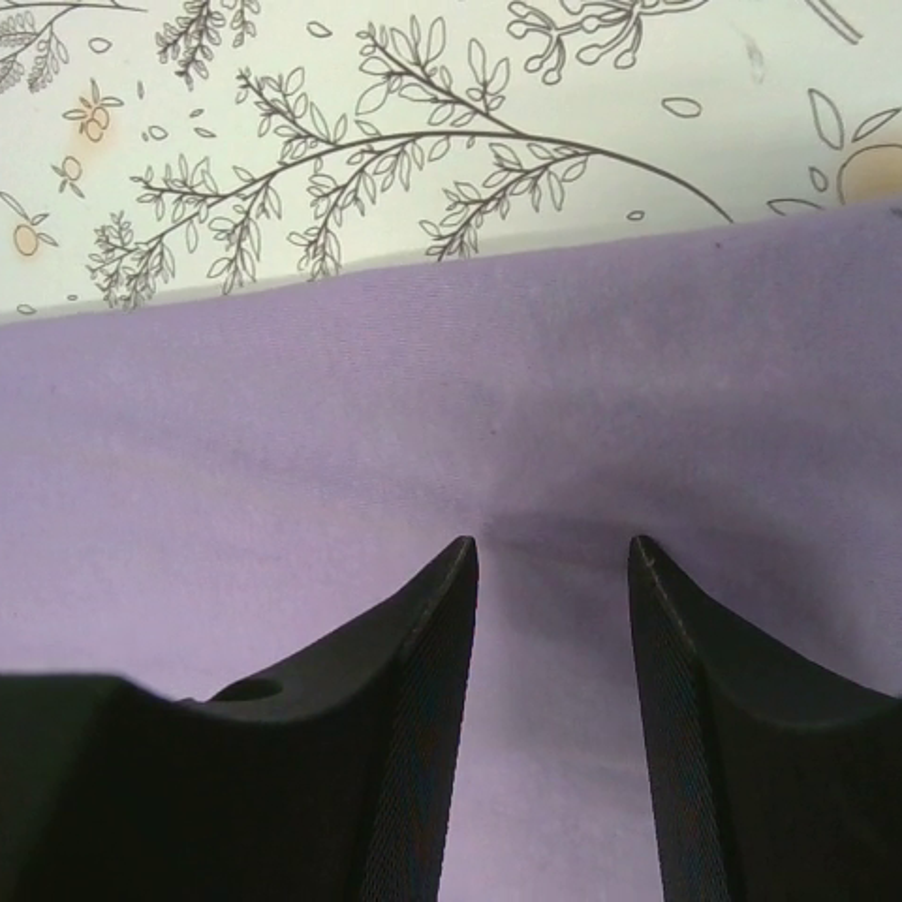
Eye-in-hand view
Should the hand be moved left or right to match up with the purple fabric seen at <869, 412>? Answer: right
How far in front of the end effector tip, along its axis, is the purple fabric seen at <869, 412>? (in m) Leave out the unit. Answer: 0.006
